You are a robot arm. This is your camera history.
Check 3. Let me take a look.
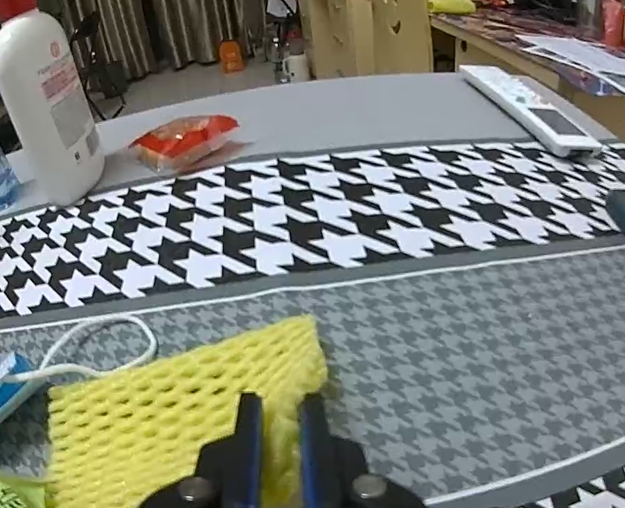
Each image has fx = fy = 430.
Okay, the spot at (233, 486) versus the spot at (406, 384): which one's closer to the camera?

spot at (233, 486)

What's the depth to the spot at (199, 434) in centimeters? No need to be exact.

13

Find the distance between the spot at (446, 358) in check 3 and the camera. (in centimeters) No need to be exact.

16

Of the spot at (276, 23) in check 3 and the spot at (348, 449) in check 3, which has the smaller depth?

spot at (348, 449) in check 3

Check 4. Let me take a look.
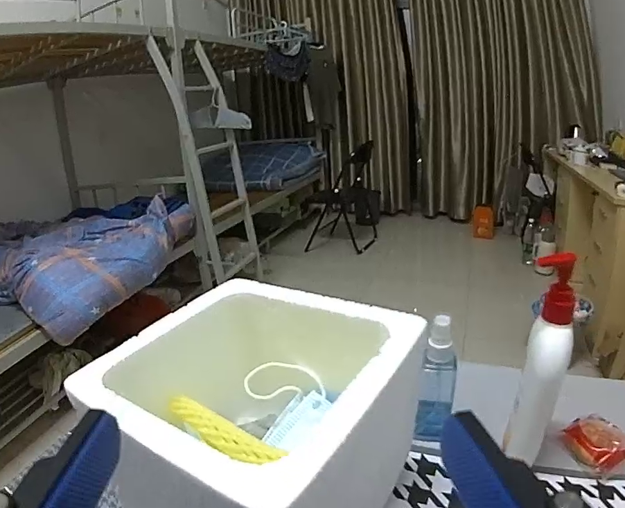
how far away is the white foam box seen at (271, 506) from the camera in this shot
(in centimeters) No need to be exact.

14

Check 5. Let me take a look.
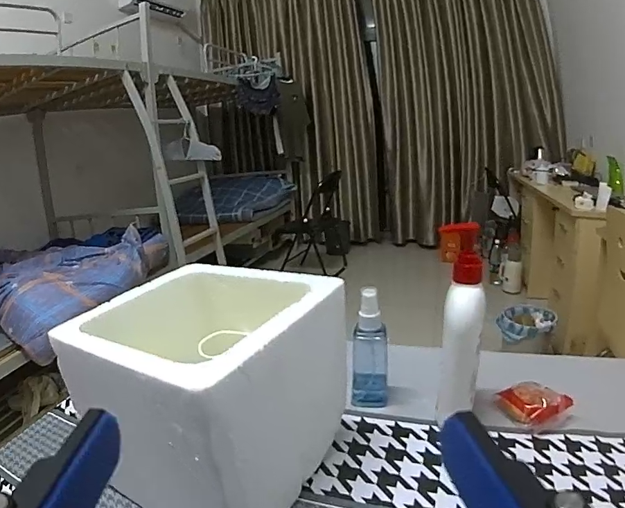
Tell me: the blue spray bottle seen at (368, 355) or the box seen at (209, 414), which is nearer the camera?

box

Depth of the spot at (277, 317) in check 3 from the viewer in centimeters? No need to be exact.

18

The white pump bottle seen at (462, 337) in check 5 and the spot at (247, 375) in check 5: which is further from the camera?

white pump bottle seen at (462, 337) in check 5

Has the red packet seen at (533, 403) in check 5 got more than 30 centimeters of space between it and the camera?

yes

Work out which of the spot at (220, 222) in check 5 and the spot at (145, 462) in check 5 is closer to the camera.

spot at (145, 462) in check 5

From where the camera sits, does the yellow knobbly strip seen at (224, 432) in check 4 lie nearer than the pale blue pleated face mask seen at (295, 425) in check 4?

yes

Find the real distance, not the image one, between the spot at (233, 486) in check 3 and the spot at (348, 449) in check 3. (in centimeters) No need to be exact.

3

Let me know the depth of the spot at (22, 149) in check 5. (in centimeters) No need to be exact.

212

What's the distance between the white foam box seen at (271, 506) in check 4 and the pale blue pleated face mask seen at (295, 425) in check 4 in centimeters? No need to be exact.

17

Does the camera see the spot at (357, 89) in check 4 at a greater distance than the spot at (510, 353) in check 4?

yes

